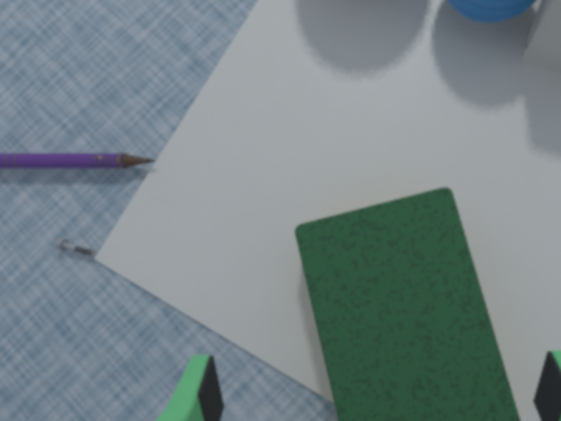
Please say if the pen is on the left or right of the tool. left
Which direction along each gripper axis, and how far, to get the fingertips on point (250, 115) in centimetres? left: 5.6 cm; up: 5.0 cm; forward: 11.8 cm
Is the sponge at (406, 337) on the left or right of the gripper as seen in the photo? right
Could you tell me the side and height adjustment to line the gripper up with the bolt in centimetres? left: 13.9 cm; up: 0.2 cm
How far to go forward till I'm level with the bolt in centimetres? about 8.0 cm
